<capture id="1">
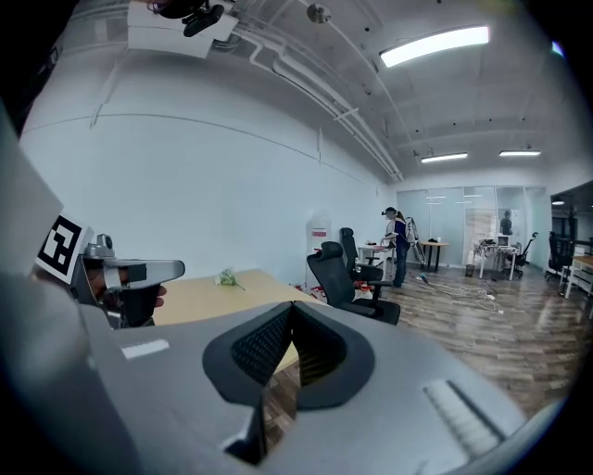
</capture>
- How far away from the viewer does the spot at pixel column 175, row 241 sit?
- 3.1 feet
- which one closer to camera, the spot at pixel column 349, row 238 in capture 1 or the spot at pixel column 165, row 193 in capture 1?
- the spot at pixel column 165, row 193 in capture 1
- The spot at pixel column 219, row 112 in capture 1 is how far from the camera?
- 3.4 feet
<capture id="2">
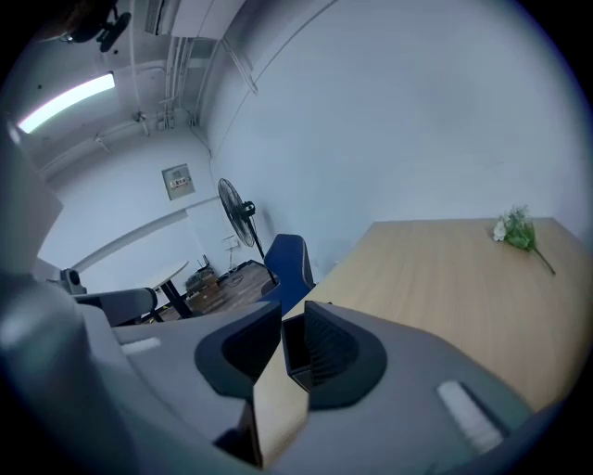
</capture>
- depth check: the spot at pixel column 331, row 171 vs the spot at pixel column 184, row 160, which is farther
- the spot at pixel column 184, row 160
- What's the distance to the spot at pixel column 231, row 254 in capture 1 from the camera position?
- 4.1 feet
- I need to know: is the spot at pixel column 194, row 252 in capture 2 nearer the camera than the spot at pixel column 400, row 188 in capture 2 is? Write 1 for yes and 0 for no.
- 0
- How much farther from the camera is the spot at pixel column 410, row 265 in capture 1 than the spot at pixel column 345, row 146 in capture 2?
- 9.6 feet
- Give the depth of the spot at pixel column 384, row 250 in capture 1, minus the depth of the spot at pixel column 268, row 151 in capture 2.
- 4.2 feet
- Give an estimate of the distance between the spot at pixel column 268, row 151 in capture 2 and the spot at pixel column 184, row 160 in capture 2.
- 6.7 feet
